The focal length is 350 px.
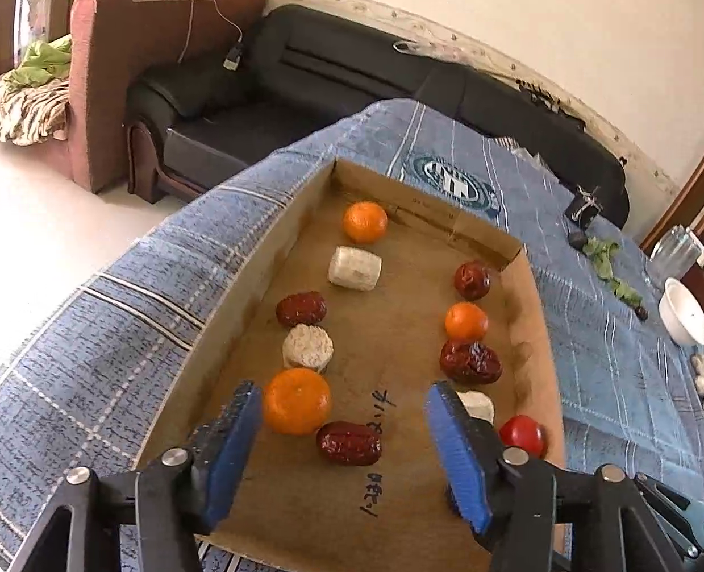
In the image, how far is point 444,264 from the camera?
0.993 feet

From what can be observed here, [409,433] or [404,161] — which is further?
[404,161]

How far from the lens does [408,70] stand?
3.947 feet

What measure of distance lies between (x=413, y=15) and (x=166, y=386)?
172.4 centimetres

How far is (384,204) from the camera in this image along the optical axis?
1.050 ft

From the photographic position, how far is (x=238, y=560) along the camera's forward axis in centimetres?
10.9

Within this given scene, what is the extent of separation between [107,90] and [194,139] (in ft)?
1.531

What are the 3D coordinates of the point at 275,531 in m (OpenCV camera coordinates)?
(-0.034, 0.109, 0.125)

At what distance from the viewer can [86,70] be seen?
0.783m

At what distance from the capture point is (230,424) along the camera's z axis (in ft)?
0.286

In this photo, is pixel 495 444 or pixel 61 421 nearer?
pixel 495 444

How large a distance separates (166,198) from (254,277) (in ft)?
4.618

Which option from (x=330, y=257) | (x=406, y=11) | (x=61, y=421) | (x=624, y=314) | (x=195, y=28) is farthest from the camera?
(x=406, y=11)

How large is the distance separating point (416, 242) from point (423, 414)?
0.546 feet

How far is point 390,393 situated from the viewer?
0.196 m

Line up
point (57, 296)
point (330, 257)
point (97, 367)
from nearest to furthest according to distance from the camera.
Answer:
point (97, 367) < point (330, 257) < point (57, 296)

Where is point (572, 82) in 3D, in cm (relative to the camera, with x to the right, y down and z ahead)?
(100.0, -92.7, 115.1)

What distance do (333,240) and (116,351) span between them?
7.03 inches

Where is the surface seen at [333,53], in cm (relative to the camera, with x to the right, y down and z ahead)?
(-7.2, -98.3, 123.9)

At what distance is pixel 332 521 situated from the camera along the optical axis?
13.7cm

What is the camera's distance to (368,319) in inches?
9.03

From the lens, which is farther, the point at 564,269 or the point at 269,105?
the point at 269,105

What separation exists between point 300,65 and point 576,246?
1.334 metres
